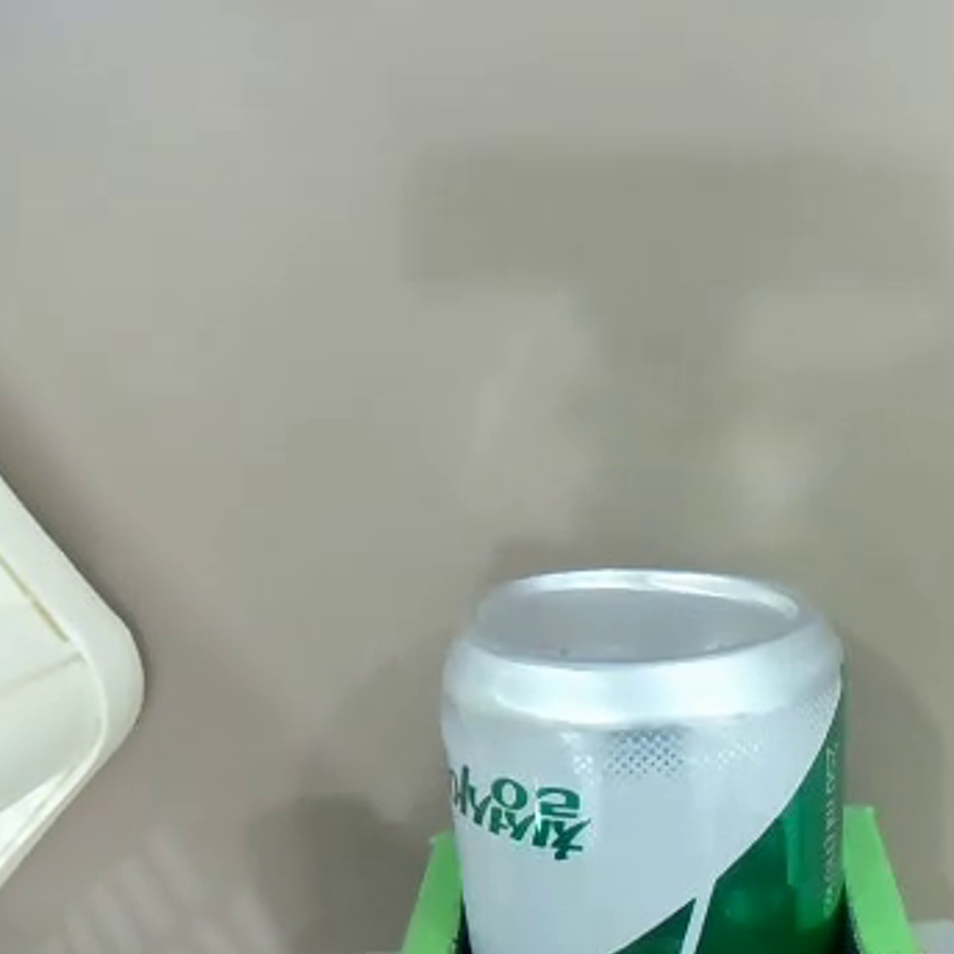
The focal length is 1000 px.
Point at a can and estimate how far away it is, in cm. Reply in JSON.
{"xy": [642, 722], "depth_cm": 10.2}
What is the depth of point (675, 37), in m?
0.13
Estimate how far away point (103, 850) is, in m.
0.17
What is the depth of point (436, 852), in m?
0.14
